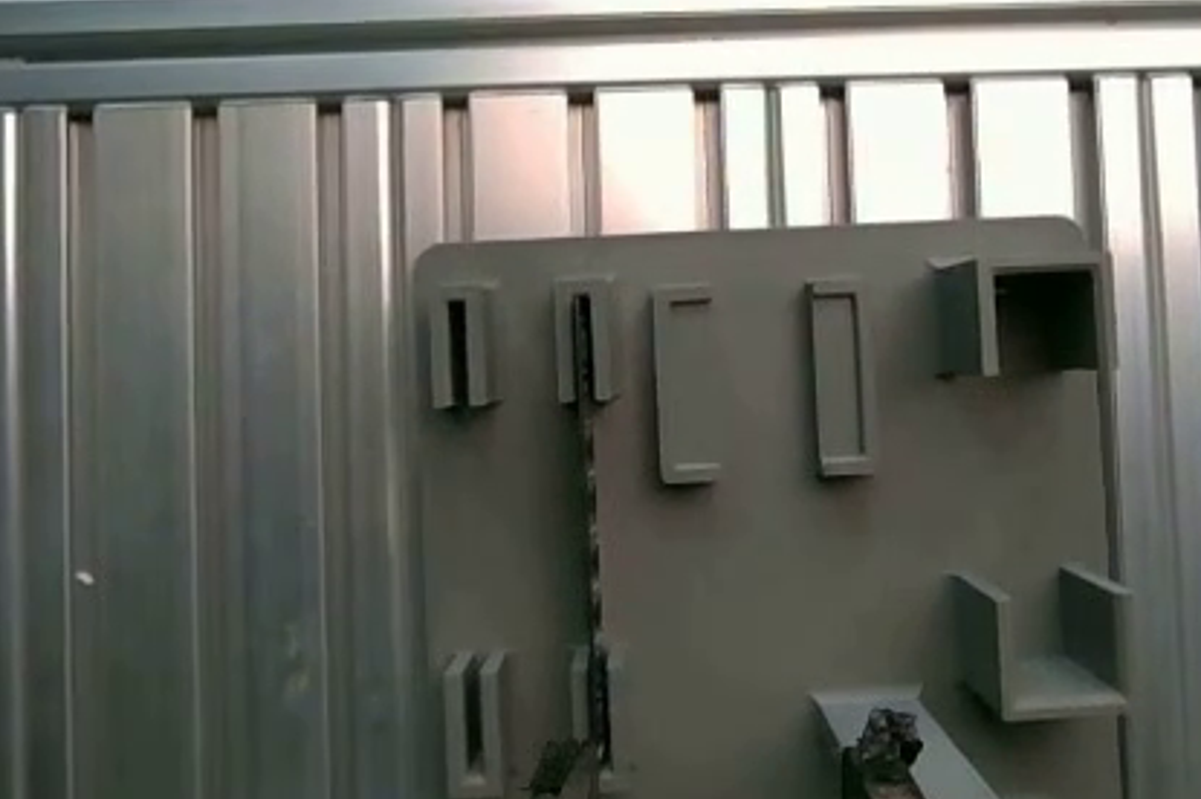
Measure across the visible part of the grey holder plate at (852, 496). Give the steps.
Physical size ≈ 20.1 cm
Edge pixels: (427, 605), (1101, 574)
Size in pixels = sqrt((1101 - 427)^2 + (605 - 574)^2) = 675 px
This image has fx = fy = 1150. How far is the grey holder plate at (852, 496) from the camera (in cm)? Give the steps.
Depth = focal length * physical size / size in pixels = 1150 * 20.1 / 675 = 34.2 cm
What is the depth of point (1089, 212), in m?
0.362
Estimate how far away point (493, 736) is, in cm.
32.5
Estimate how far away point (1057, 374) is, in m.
0.352
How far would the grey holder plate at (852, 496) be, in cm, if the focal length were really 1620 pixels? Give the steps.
Depth = focal length * physical size / size in pixels = 1620 * 20.1 / 675 = 48.2 cm
